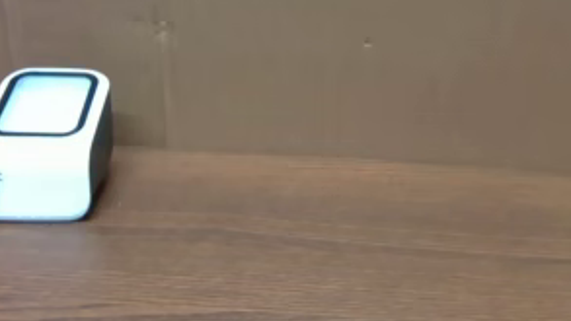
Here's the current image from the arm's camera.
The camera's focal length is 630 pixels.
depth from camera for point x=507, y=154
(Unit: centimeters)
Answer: approximately 63.3 cm
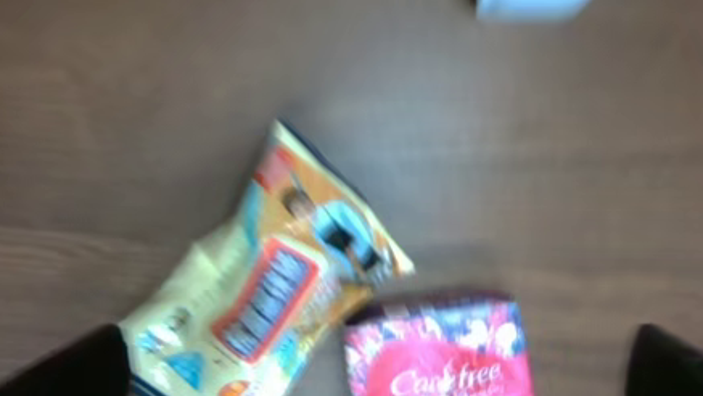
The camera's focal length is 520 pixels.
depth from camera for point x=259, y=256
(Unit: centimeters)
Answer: approximately 37.9 cm
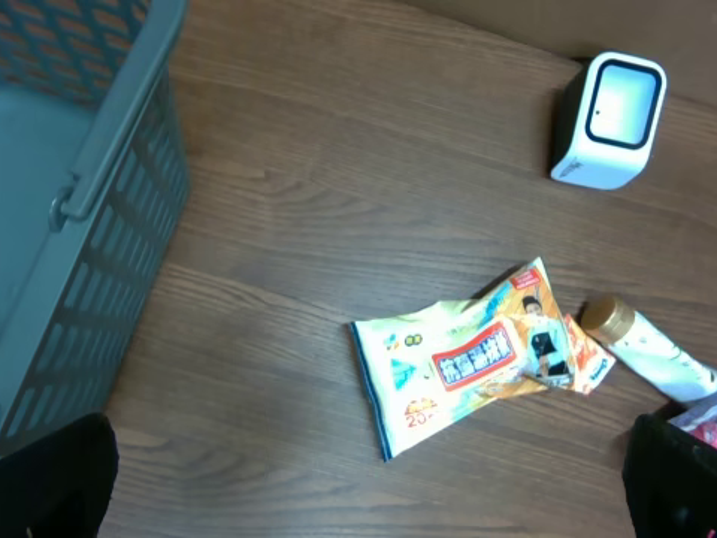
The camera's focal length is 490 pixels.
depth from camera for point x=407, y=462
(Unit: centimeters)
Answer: approximately 48.5 cm
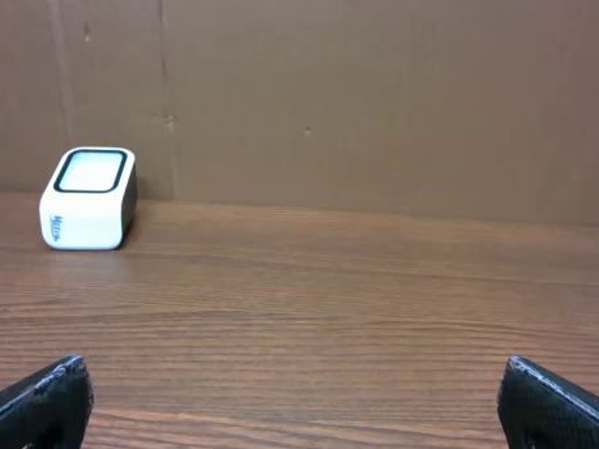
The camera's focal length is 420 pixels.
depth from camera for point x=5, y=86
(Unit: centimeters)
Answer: approximately 57.6 cm
